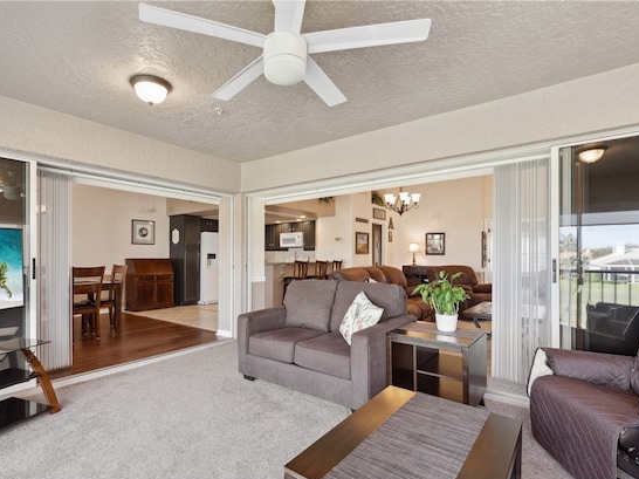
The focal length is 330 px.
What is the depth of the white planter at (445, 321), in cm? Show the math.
Endpoints: (435, 323), (457, 323)
Real span ~ 17.4 cm
Apparent span = 457 - 435 = 22 px
Distance from the camera = focal length * real span / apparent span = 330 * 17.4 / 22 = 261.0 cm
